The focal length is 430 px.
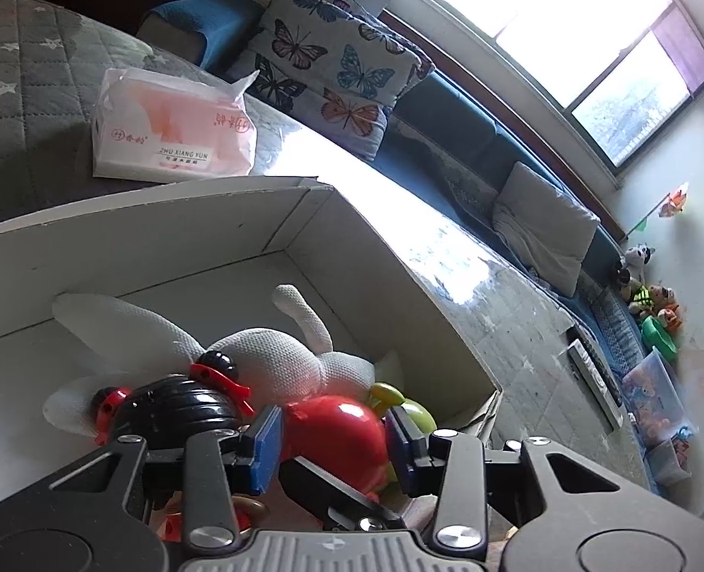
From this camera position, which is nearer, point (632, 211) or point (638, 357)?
point (638, 357)

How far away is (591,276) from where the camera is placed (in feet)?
7.158

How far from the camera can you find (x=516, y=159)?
188.4 centimetres

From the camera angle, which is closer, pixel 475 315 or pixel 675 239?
pixel 475 315

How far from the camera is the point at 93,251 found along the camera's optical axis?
0.164 meters

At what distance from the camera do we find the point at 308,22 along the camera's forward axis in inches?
51.73

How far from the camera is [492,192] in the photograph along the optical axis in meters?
1.936

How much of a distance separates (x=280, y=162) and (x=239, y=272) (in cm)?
18.1

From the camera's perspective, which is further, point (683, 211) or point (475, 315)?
point (683, 211)

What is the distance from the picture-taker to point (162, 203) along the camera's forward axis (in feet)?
0.581

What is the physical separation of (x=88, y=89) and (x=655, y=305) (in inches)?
102.22

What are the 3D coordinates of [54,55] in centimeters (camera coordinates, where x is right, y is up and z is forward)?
(-29.6, 24.1, 30.4)

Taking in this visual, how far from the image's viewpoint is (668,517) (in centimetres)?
5.3

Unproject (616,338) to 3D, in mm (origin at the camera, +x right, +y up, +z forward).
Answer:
(1410, -255, 1939)

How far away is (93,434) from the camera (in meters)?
0.148

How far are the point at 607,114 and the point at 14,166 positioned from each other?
3267 millimetres

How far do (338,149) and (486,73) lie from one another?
2.219 meters

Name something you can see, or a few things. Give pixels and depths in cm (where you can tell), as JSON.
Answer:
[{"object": "white knitted plush", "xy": [269, 357], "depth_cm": 18.3}, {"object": "white cardboard box", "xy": [121, 248], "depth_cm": 17.8}, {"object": "black-and-red toy", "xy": [184, 402], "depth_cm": 13.8}, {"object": "green toy", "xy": [412, 413]}, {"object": "butterfly cushion", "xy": [332, 64], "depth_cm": 138.3}, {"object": "pink tissue pack", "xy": [173, 130], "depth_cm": 25.4}]
